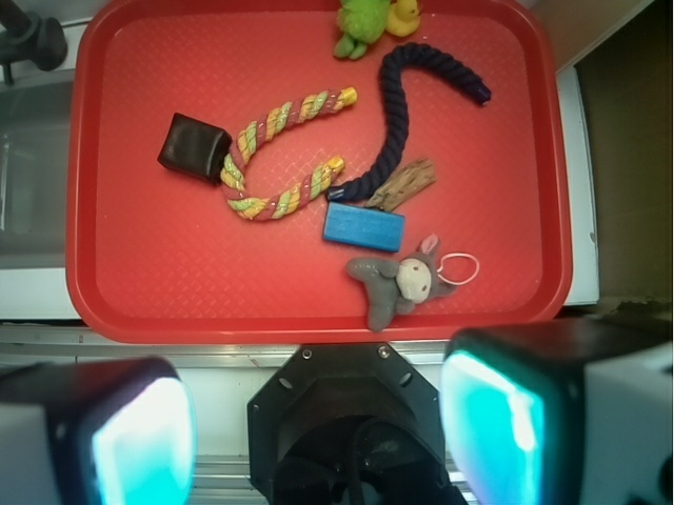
**The spot at <460, 38> closer than 20 in to the lens? Return a boolean.**
true

**Along the viewing direction, how far away is the spot at <340, 153>? Tell me briefly.**
11.0 in.

**Are the camera and the spot at <43, 17> more than 8.7 in apart? Return a boolean.**
true

**Camera-to-spot at <212, 257> range? Tell me briefly.**
About 10.7 in from the camera.

**Using depth, how far is the spot at <460, 38> from the spot at <340, 153>? Tell me briefly.**
roughly 5.9 in

**Determine the distance from the spot at <14, 355> to the spot at <360, 136>. Tell me briefly.**
Close to 13.5 in.

